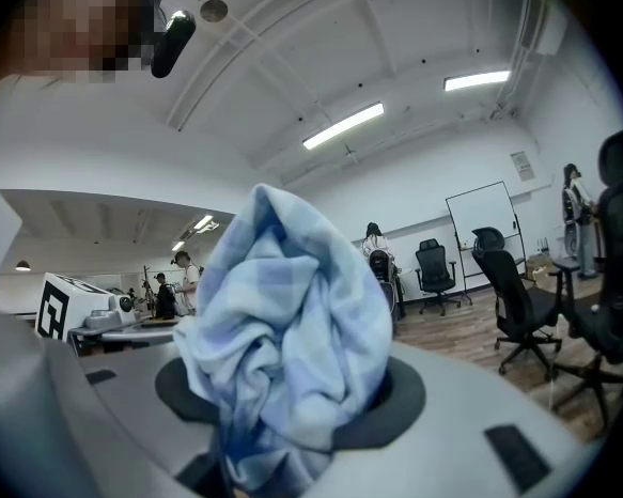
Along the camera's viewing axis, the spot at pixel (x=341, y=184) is 3.36 metres out.
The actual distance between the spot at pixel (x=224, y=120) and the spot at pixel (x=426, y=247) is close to 3.77 metres.
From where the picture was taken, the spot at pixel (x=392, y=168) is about 2.86 metres away.
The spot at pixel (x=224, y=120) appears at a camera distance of 1.78 metres.
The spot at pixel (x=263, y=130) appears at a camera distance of 2.20 metres.
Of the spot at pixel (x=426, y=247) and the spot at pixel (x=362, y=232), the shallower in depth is the spot at pixel (x=426, y=247).
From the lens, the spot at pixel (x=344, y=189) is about 3.33 metres away.
